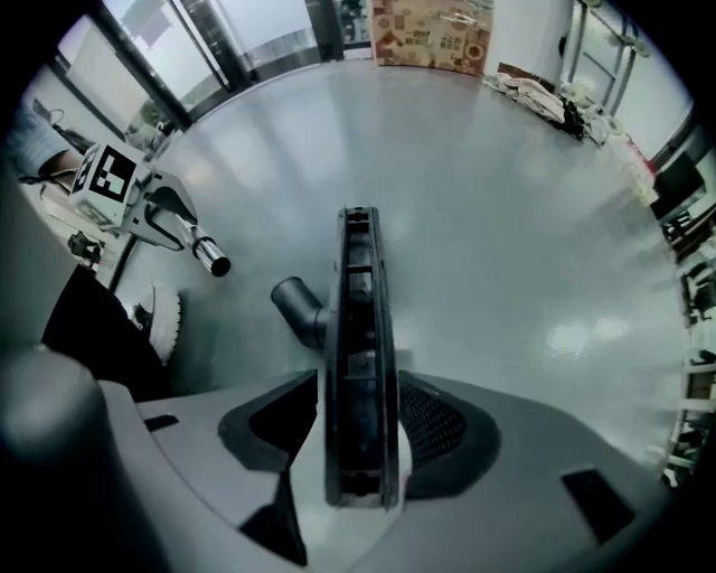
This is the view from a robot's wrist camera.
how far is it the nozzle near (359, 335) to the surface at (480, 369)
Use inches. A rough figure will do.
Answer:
6 in
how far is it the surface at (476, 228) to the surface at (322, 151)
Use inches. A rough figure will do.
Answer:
12 in
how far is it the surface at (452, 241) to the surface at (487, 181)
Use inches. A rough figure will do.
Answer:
6 in
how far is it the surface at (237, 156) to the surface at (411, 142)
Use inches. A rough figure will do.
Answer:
17 in
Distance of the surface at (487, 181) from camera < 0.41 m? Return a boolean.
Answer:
true
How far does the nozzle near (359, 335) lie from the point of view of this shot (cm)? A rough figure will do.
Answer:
12 cm
